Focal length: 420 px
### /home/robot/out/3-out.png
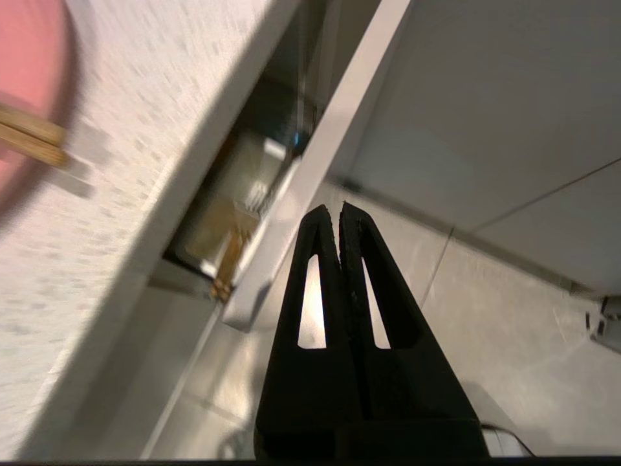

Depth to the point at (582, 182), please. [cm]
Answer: 59.4
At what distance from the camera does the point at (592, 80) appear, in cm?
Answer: 43.4
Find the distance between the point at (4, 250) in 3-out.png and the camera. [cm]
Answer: 19.6
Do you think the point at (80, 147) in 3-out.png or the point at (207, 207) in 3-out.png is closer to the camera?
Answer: point at (80, 147) in 3-out.png
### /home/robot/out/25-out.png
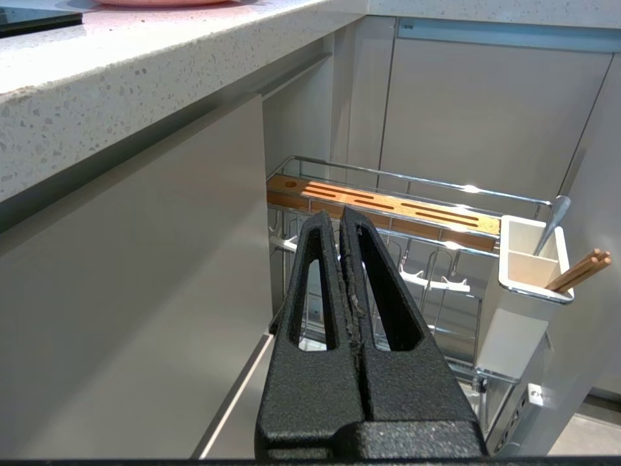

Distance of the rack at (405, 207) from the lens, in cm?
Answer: 62.7
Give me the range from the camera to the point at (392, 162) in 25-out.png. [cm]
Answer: 80.8
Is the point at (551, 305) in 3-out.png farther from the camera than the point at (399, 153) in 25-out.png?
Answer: Yes.
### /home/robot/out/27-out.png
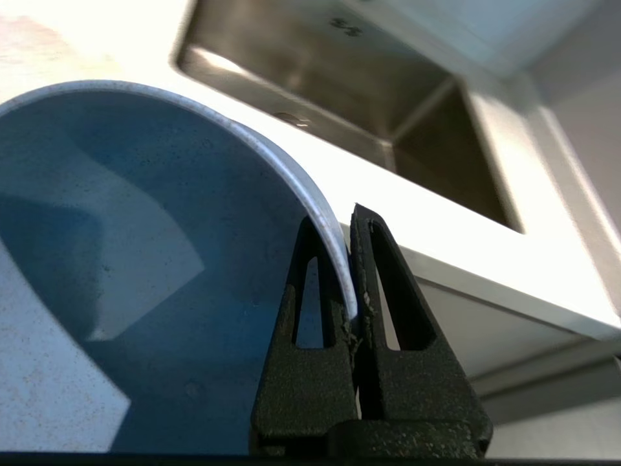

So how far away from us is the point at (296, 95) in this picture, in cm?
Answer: 84.7
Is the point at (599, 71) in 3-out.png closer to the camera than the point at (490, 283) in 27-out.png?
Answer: Yes.
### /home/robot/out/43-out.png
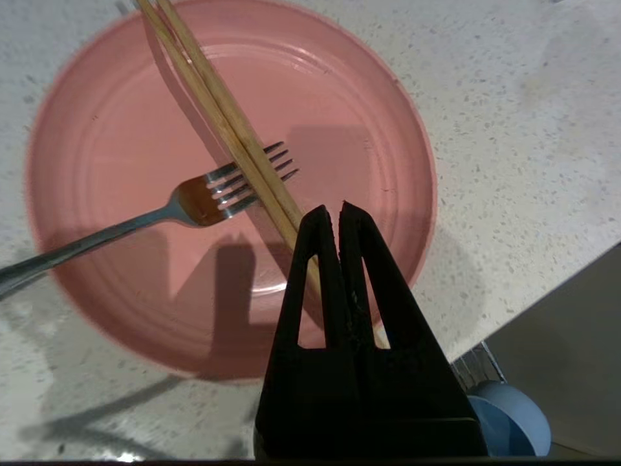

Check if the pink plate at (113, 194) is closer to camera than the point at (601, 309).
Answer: Yes.
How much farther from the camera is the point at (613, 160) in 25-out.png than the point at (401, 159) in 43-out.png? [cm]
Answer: 28.2
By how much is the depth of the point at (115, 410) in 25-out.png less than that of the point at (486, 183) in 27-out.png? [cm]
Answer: 35.2
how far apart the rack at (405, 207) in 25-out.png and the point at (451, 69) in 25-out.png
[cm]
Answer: 25.0
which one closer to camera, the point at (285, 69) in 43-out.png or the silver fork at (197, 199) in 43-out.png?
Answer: silver fork at (197, 199) in 43-out.png
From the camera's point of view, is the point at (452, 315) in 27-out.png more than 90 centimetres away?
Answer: No.
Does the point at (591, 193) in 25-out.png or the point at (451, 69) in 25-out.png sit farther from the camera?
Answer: point at (451, 69) in 25-out.png
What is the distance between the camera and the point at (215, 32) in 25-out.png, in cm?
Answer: 28.6
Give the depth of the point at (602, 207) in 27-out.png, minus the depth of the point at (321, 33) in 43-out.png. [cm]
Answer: 39.0
